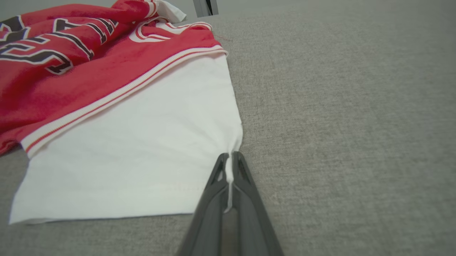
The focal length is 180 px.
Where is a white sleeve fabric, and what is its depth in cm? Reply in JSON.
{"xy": [124, 167], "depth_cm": 9.6}
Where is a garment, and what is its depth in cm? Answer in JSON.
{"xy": [122, 123], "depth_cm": 11.3}
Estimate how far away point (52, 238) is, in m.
0.08
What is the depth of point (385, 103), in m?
0.11
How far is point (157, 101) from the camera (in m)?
0.12
